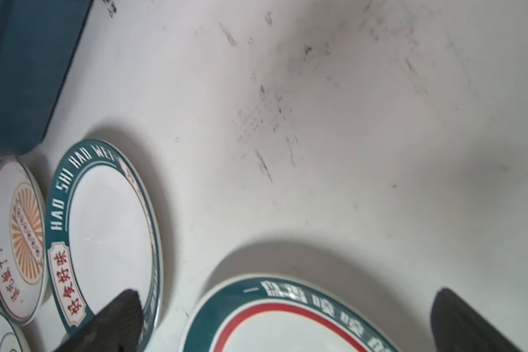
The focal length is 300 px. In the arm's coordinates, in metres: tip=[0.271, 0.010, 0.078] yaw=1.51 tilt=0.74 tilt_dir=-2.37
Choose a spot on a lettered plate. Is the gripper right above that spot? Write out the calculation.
Lettered plate: pixel (275, 343)
Spot straight below the gripper: (359, 239)
Gap right in the image: about -0.052 m
Gap up in the image: about -0.068 m
Image right, in the arm's axes = (cos(yaw), sin(yaw)) = (cos(1.51), sin(1.51)) = (0.061, 0.998)
Image up, in the arm's axes = (-sin(yaw), cos(yaw)) = (-0.998, 0.061)
Move = gap right * image right + gap up * image up = -0.052 * (0.061, 0.998) + (-0.068) * (-0.998, 0.061) = (0.065, -0.056) m
Target = tip + move = (0.271, 0.010) + (0.065, -0.056) = (0.336, -0.046) m
Length of the move = sqrt(0.065^2 + (-0.056)^2) = 0.086 m
Lined up (within 0.02 m)? 0.086 >= 0.02, so no
